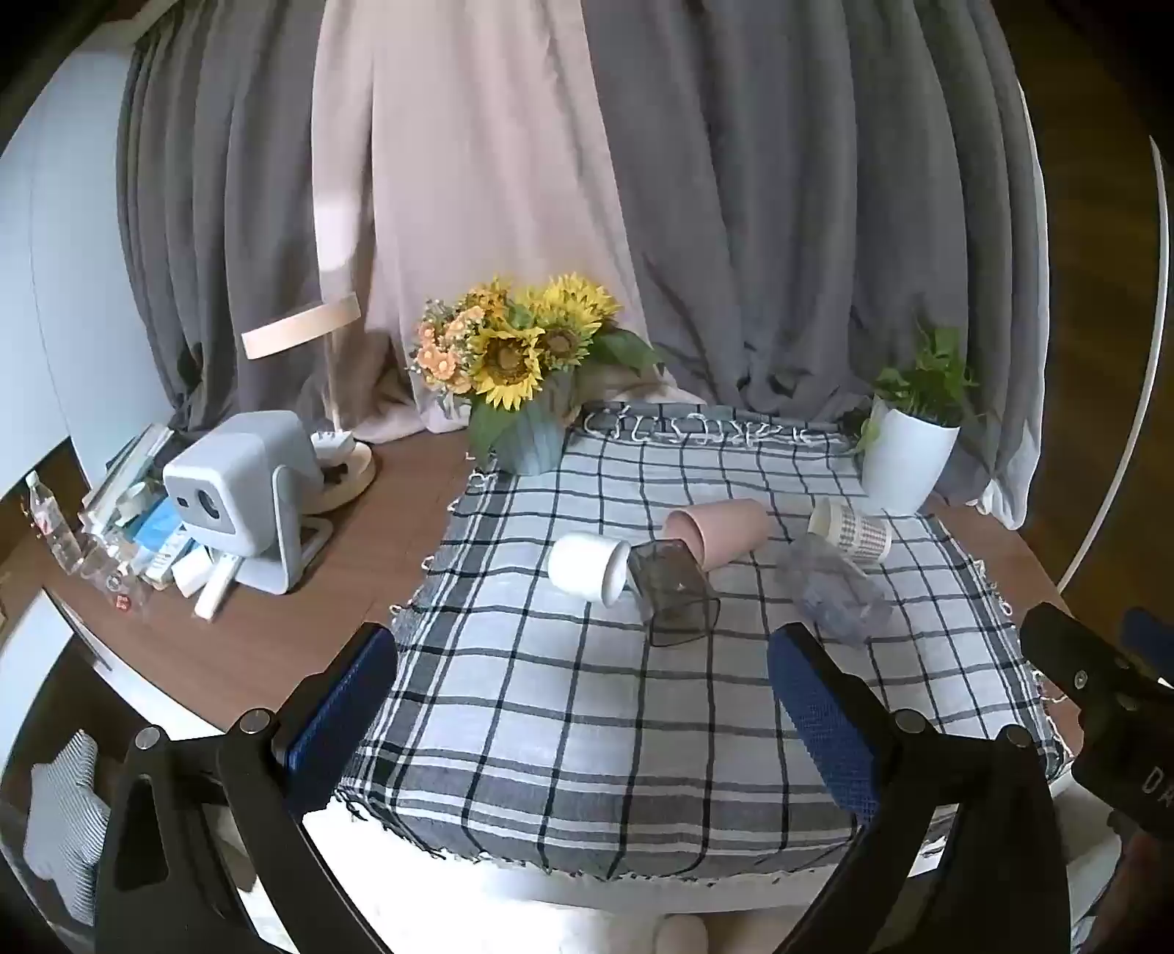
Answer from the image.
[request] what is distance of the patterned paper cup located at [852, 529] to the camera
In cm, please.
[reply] around 44.2 cm
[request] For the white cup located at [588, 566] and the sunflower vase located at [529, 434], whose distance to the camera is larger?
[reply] the sunflower vase
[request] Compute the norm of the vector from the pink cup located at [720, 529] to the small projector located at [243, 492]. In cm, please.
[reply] around 49.8 cm
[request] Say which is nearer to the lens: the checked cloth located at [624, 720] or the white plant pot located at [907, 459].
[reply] the checked cloth
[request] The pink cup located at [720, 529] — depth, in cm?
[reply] around 44.2 cm
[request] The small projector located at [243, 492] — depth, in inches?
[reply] around 14.7 in
